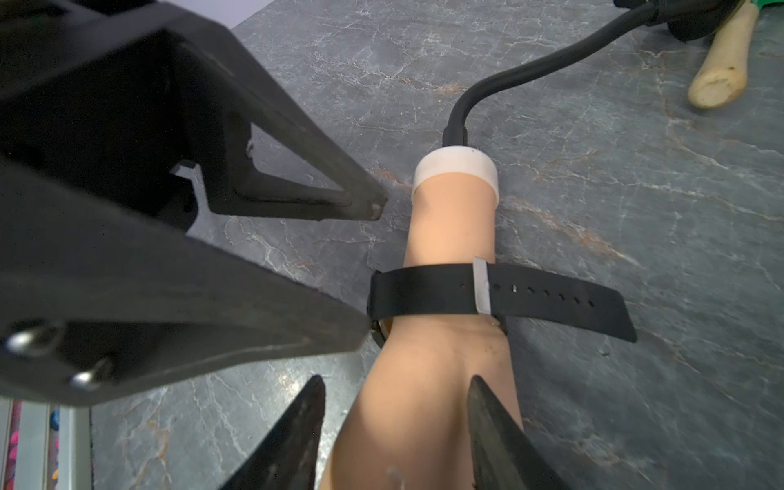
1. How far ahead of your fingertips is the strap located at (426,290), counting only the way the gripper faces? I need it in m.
about 0.021 metres
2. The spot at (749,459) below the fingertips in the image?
yes
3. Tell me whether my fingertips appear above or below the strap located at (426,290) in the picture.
below
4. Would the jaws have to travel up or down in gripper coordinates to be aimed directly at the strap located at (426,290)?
up
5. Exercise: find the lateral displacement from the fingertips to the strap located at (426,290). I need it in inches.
right 0.4 inches
